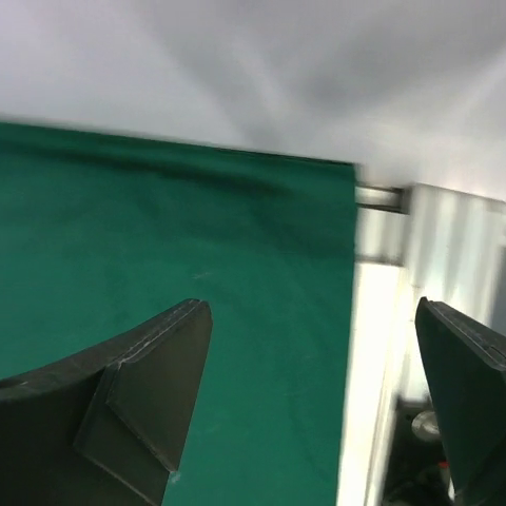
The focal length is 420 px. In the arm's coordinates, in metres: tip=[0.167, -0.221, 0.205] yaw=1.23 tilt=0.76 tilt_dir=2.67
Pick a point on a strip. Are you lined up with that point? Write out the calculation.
Strip: pixel (373, 349)
Where the gripper would land if it went straight down: (278, 245)
Gap right in the image ≈ 0.085 m
Gap up in the image ≈ -0.096 m
Image right, in the arm's axes = (cos(yaw), sin(yaw)) = (cos(1.23), sin(1.23)) = (0.334, 0.942)
Image up, in the arm's axes = (-sin(yaw), cos(yaw)) = (-0.942, 0.334)
Move = gap right · image right + gap up · image up = 0.085 · (0.334, 0.942) + (-0.096) · (-0.942, 0.334) = (0.119, 0.048) m
New position = tip + move = (0.167, -0.221) + (0.119, 0.048) = (0.286, -0.173) m
Distance to move = √(0.119² + 0.048²) = 0.128 m
Lined up (within 0.02 m)? 0.128 ≥ 0.02, so no
